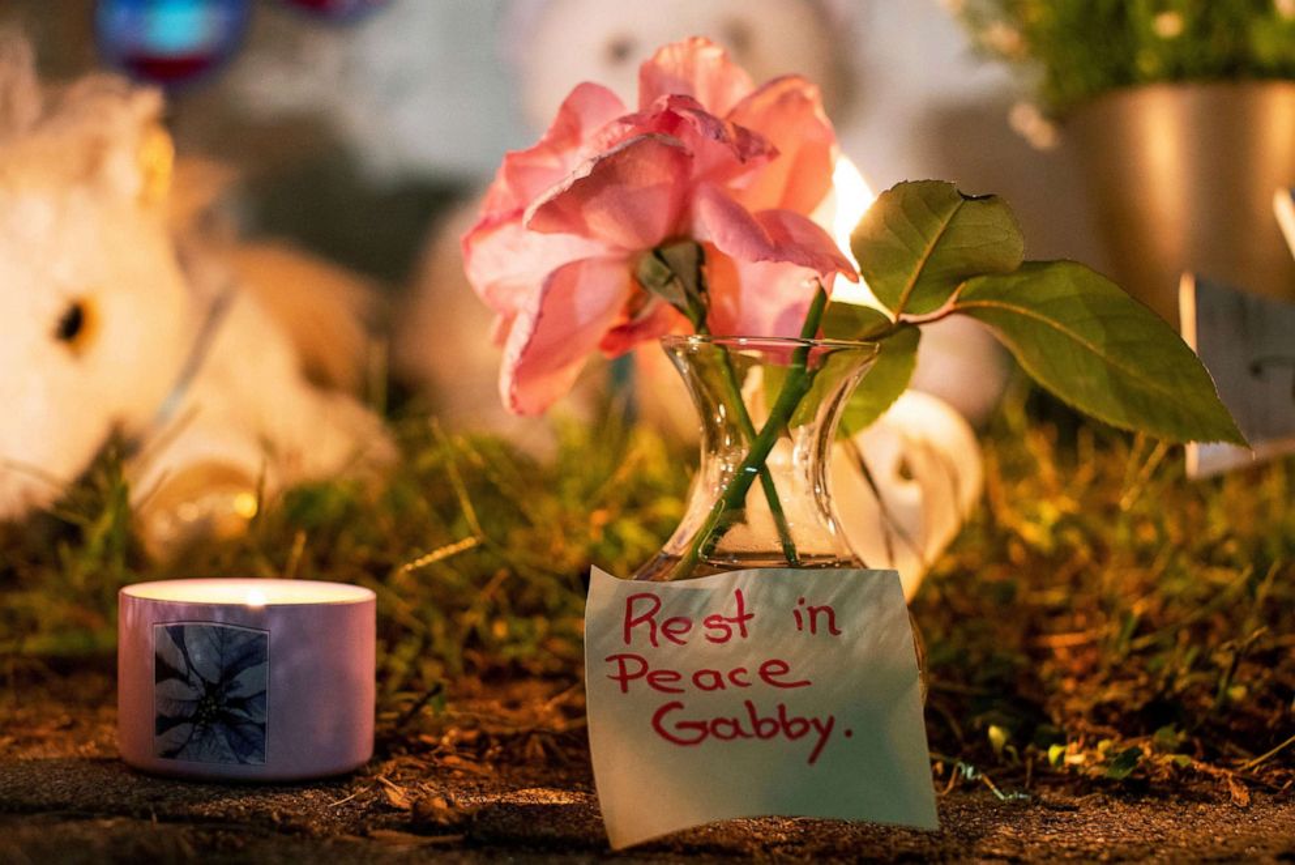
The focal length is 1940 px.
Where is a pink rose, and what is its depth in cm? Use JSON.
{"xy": [652, 203], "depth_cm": 46.1}
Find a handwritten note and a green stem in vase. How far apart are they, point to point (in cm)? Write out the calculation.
Handwritten note: pixel (755, 702), depth ≈ 43.4 cm
Green stem in vase: pixel (689, 299), depth ≈ 47.7 cm
Gap across the image ≈ 9.4 cm
Depth gap = 47.7 - 43.4 = 4.3 cm
Straight-line distance = √(gap across the image² + depth gap²) = √(9.4² + 4.3²) = 10.3 cm
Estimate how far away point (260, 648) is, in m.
0.45
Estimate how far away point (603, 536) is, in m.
0.65
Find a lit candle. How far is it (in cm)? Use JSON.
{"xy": [246, 678], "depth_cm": 44.8}
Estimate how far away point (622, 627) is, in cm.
43.7
